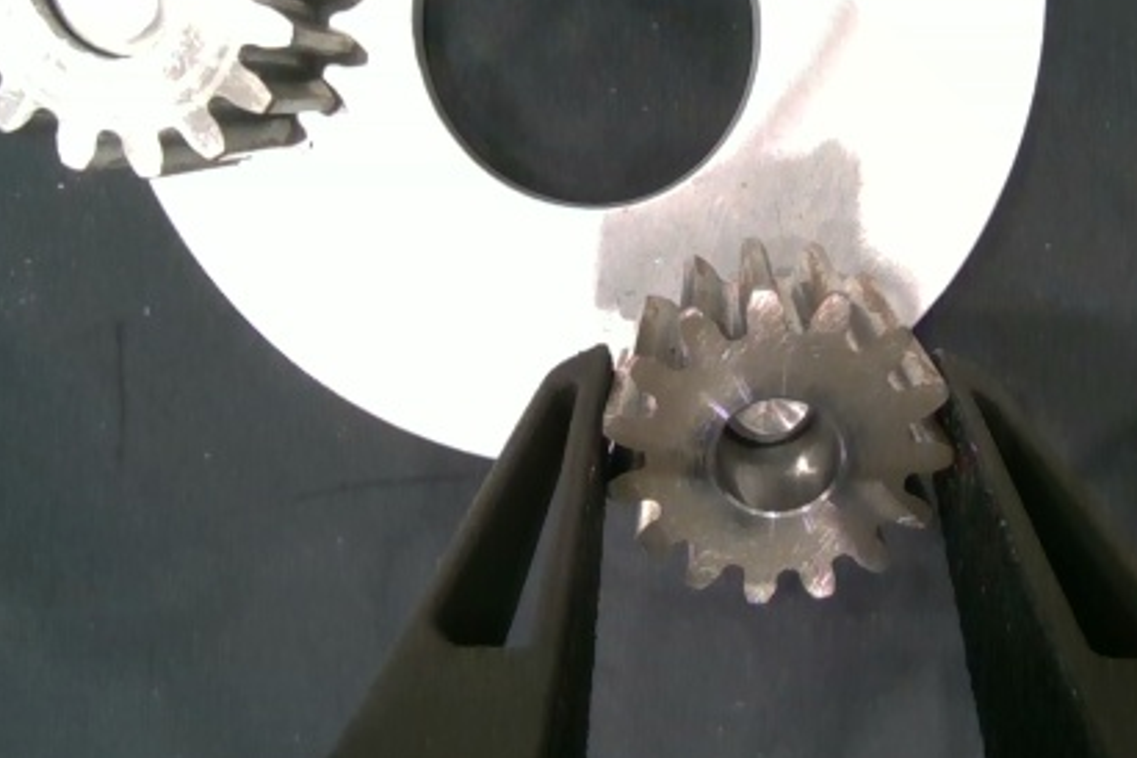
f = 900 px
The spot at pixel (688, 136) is 0.0 cm above the tabletop.
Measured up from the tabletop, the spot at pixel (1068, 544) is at 7.4 cm.
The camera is 15.3 cm above the tabletop.
